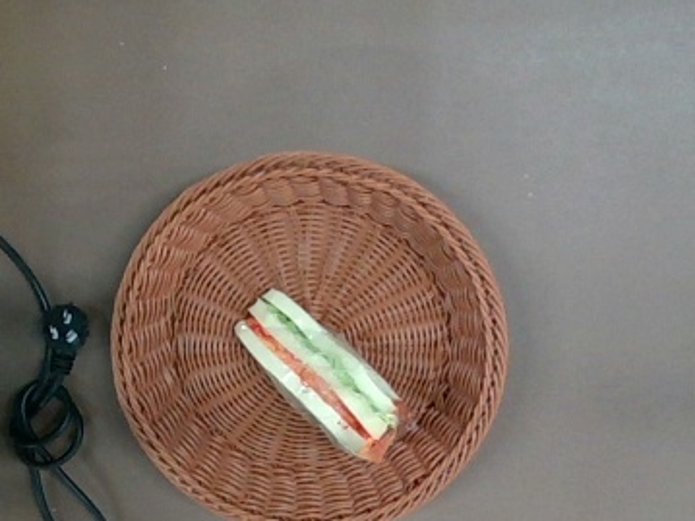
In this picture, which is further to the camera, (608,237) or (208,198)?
(608,237)

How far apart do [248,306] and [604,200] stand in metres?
0.286

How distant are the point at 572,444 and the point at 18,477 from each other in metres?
0.472

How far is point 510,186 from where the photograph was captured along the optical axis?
591 mm

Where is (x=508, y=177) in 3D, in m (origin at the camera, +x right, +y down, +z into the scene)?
(0.122, -0.062, 0.590)

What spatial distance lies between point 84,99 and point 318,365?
0.894 ft

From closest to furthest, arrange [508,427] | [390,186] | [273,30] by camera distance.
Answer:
[390,186] → [273,30] → [508,427]

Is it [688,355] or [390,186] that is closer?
[390,186]

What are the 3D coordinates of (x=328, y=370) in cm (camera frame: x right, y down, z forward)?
(-1.4, 7.6, 51.1)

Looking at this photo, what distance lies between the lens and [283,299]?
55.4 cm

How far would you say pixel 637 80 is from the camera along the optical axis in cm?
58.2

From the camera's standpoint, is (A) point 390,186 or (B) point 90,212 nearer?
(A) point 390,186

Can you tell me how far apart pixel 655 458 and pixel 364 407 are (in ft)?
0.939

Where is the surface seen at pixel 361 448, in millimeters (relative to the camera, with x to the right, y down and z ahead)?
(9, 125, 490)

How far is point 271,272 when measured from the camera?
0.581 meters

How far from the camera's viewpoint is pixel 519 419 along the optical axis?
617mm

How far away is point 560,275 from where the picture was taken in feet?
1.972

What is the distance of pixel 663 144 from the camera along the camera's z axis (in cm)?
58.8

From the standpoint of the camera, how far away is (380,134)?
58.4 centimetres

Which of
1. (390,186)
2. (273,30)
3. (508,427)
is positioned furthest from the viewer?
(508,427)

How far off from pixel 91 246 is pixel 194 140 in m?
0.118

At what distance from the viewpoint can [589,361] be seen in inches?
24.04

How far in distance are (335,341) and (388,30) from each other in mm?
233
